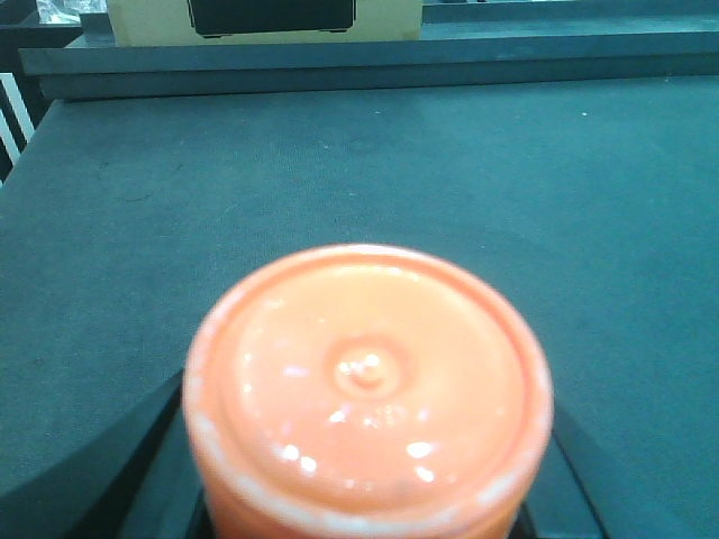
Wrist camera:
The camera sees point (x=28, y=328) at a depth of 50.6 cm.
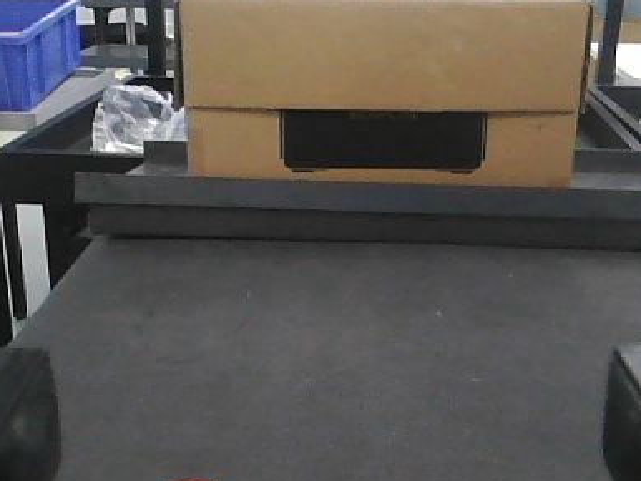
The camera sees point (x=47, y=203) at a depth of 136.9 cm.
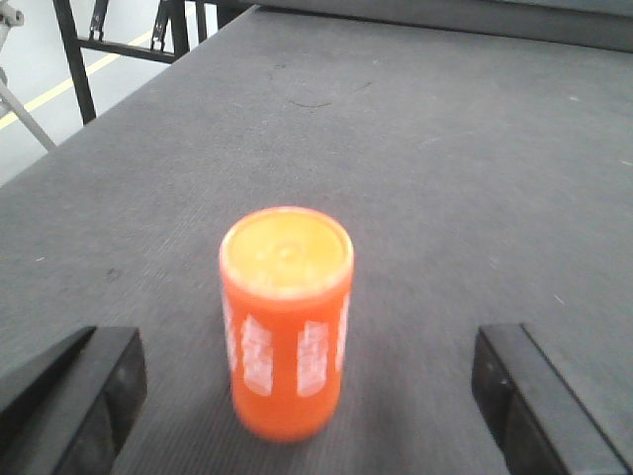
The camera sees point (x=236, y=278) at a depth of 13.9 cm.
